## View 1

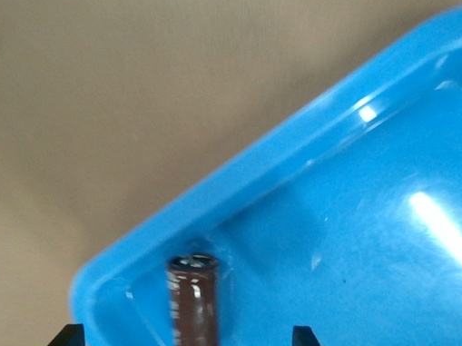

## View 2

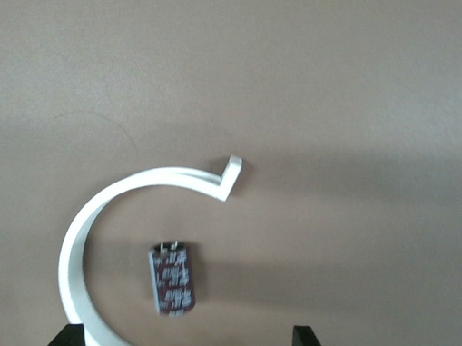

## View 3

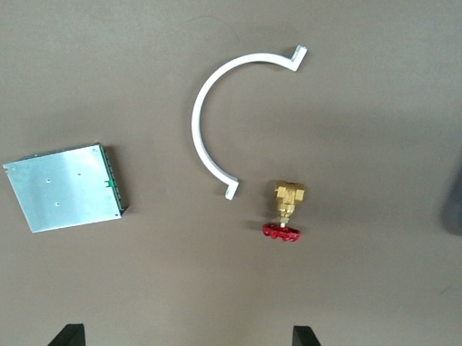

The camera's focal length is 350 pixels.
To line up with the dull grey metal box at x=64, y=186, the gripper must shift left.
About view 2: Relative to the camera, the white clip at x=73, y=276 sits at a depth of 10.3 in.
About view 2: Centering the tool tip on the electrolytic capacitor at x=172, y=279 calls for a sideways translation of 0.7 in left.
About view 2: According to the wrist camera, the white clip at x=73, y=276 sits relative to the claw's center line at 0.2 in up.
